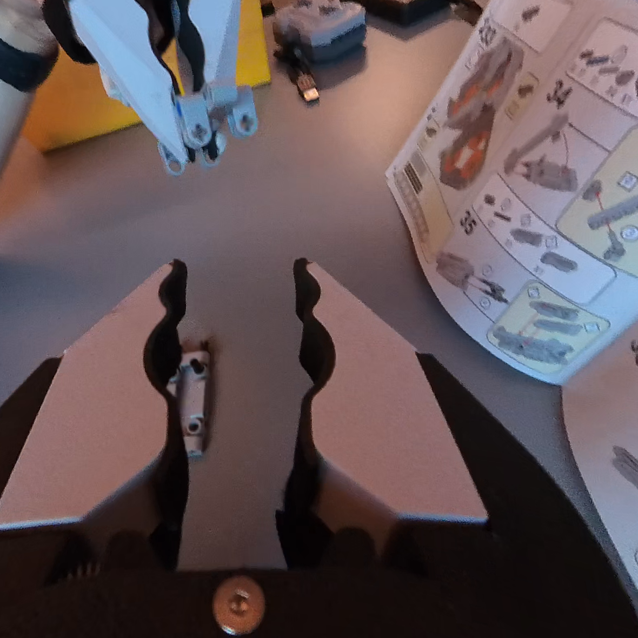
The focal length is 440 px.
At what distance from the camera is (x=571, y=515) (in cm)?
7.2

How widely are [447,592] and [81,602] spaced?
43 mm

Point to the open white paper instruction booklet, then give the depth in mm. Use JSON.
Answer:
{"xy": [570, 204], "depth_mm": 172}

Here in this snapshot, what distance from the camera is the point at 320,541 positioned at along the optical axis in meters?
0.18

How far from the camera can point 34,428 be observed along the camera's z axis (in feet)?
0.23

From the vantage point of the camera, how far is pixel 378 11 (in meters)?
0.47

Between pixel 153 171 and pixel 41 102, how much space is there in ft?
0.48

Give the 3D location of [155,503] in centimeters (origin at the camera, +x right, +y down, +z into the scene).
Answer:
(-2.8, 3.0, 6.9)

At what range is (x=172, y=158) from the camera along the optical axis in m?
0.16

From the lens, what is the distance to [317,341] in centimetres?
10.3

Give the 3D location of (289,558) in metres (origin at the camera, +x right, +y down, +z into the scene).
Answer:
(-0.015, 0.096, 0.180)

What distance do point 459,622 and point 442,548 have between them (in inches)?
0.44

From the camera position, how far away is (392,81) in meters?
0.39

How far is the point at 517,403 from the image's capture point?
21.0 cm

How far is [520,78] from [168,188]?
259 mm
